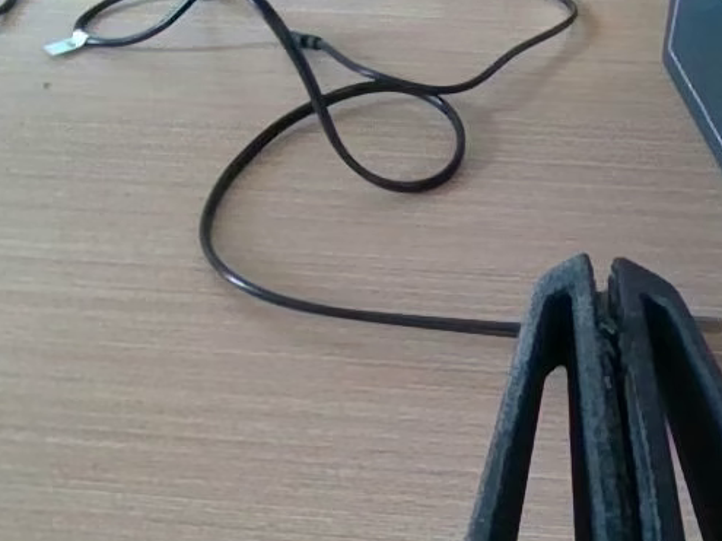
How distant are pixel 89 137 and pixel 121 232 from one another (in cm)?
6.7

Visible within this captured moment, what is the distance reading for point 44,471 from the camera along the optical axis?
11.63 inches

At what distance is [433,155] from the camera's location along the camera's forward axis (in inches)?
15.38

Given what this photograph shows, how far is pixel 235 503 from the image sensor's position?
0.28m

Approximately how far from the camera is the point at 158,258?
0.36 metres

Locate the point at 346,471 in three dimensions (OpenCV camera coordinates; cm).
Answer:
(-0.4, 6.0, 28.0)

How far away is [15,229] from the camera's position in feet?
1.25

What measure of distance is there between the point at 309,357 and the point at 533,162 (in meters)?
0.13

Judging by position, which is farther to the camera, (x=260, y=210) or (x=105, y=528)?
(x=260, y=210)

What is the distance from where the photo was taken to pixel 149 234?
37.0 centimetres

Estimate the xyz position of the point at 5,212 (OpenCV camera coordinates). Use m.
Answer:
(-0.133, -0.022, 0.390)

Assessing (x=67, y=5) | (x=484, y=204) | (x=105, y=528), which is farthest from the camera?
(x=67, y=5)

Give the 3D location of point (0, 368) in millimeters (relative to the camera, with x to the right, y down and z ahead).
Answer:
(-115, 33, 330)

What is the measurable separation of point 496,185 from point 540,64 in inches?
3.47

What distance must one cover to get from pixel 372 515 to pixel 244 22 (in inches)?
11.47

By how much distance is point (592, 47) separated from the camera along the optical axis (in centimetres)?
43.2

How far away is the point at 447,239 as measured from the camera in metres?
0.35

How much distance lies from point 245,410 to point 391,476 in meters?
0.05

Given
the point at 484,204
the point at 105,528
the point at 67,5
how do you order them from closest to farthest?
1. the point at 105,528
2. the point at 484,204
3. the point at 67,5

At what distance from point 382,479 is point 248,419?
0.05 meters

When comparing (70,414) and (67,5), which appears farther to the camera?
(67,5)

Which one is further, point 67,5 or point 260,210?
point 67,5

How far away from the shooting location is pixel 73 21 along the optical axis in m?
0.50
